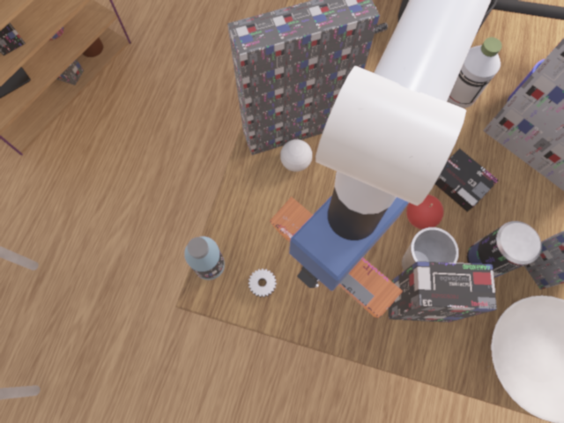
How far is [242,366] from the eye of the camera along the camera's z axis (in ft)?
4.51

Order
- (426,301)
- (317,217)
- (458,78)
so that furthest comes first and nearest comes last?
(458,78), (426,301), (317,217)

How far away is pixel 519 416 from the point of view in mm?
1335

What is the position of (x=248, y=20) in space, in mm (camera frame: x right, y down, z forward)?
(-43, -248, 592)

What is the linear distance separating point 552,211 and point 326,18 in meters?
0.54

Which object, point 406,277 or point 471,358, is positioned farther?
point 471,358

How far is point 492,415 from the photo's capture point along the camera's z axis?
4.381 ft

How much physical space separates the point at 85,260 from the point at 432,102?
143.4cm

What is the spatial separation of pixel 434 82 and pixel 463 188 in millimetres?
583

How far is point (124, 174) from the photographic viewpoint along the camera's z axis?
1572mm

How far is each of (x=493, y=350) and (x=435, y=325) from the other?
9.2cm

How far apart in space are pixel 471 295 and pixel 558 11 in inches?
22.83

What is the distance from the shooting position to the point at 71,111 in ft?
5.42

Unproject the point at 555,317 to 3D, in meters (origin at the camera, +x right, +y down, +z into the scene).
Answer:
(0.443, 0.172, 0.739)

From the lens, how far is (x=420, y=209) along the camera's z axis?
2.492 ft

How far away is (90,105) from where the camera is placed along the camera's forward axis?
1660mm

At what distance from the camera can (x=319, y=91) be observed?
2.359 feet

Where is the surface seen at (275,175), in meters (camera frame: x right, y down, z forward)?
(-0.012, -0.065, 0.835)

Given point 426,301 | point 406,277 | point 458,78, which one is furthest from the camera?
point 458,78

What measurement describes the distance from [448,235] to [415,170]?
0.49 m

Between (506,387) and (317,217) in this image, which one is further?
(506,387)

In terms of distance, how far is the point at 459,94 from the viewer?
85.0 centimetres

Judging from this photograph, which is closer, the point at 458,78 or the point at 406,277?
the point at 406,277
